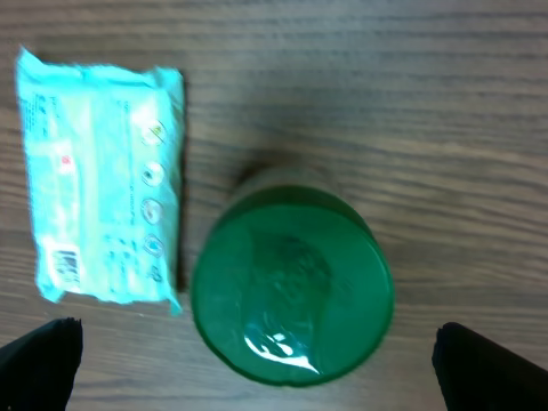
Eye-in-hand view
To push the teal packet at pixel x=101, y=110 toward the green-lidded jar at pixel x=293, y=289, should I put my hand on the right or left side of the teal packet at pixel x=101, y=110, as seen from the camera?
left
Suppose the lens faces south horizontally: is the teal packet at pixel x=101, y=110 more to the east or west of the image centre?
east
